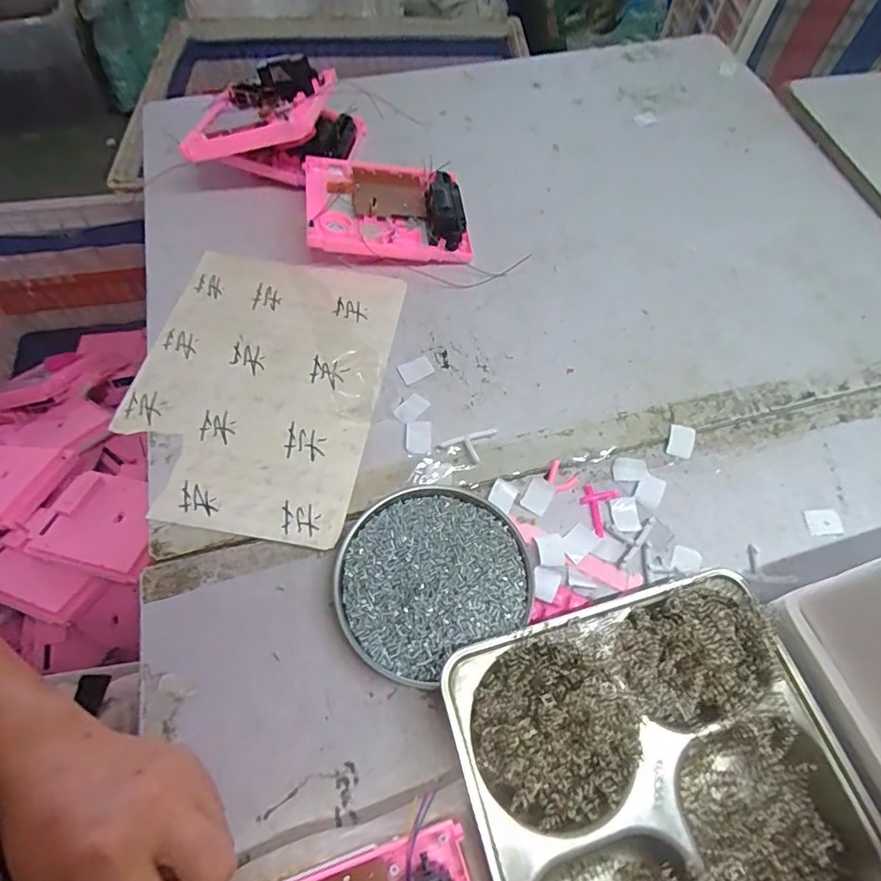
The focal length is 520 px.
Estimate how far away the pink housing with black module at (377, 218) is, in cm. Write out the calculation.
Opposite edges: (305, 205), (466, 221)
Physical size ≈ 16.6 cm
Size in pixels = sqrt((466 - 305)^2 + (221 - 205)^2) = 162 px
Distance from the camera = focal length * physical size / size in pixels = 520 * 16.6 / 162 = 53.3 cm
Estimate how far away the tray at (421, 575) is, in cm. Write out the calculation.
Opposite edges: (433, 486), (433, 689)
Physical size ≈ 14.6 cm
Size in pixels = 689 - 486 = 203 px
Distance from the camera = focal length * physical size / size in pixels = 520 * 14.6 / 203 = 37.4 cm
